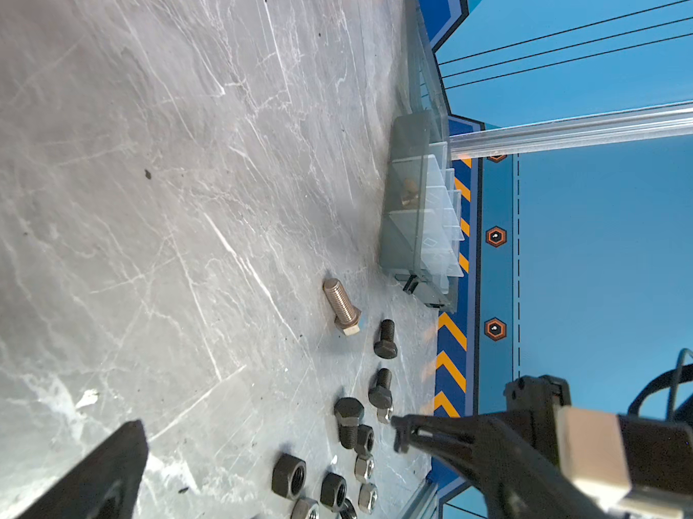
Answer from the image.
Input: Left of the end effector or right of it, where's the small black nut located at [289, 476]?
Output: Left.
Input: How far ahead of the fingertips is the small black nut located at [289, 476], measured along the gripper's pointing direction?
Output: 0.080 m.
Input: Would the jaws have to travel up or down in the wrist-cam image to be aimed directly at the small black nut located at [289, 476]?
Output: Down.
